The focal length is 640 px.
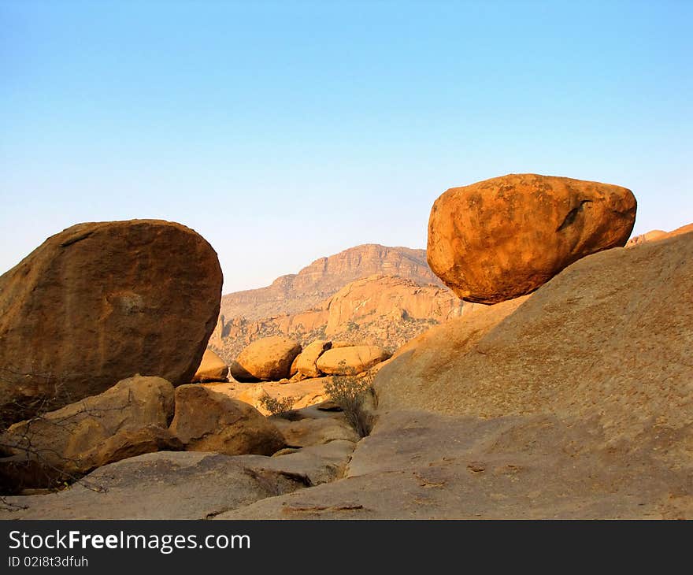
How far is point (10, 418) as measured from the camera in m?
8.72

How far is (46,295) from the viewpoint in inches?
359

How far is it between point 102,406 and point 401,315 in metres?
42.4

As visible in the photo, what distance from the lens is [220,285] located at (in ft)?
35.4

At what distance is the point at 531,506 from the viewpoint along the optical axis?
4234 millimetres

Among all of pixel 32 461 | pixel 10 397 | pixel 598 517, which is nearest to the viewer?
pixel 598 517

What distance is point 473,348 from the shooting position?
8789mm

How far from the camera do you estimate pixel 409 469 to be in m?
5.45

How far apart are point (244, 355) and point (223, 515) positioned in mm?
16271

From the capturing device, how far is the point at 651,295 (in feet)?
22.2

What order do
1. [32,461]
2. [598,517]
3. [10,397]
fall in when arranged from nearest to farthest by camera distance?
[598,517] < [32,461] < [10,397]

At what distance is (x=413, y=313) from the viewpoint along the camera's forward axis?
5097cm

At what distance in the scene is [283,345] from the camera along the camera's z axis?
2066cm

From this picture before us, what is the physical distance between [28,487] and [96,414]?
1227 mm

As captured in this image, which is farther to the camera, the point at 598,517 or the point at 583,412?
the point at 583,412

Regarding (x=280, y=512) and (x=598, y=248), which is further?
(x=598, y=248)

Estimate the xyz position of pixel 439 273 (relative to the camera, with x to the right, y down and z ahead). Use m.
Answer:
(1.63, -0.24, 11.18)

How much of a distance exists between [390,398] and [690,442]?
477 cm

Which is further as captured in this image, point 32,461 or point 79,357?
point 79,357

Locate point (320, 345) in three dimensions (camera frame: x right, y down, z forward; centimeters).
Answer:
(-81, 183, 2028)

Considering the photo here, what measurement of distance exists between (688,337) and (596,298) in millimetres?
2428

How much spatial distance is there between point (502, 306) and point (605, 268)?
1925mm

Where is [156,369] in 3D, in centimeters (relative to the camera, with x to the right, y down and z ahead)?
(-292, 126, 982)
